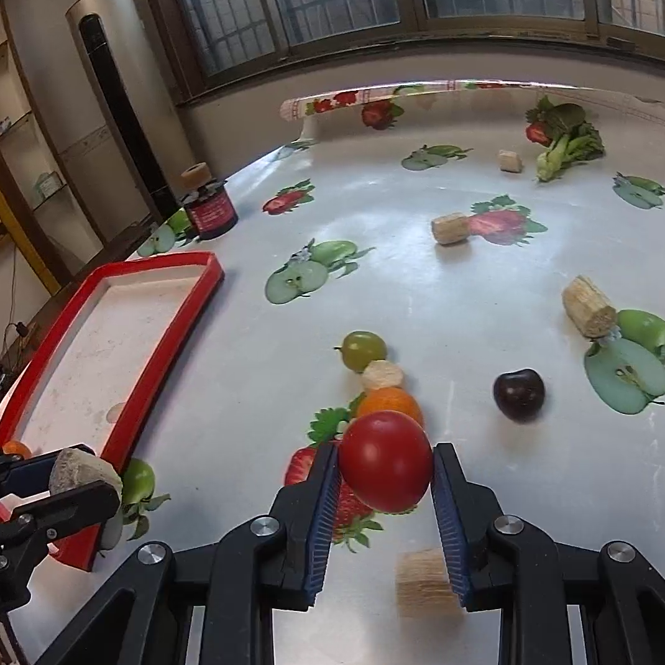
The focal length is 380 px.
the red tomato at (385, 453) - width: 0.028 m
real distance the green fruit at (360, 346) to the orange at (378, 399): 0.048 m
depth of the red tomato at (385, 453): 0.108 m
sensor-to-orange at (378, 399) distance: 0.190 m
the green fruit at (360, 346) depth from viewpoint: 0.228 m
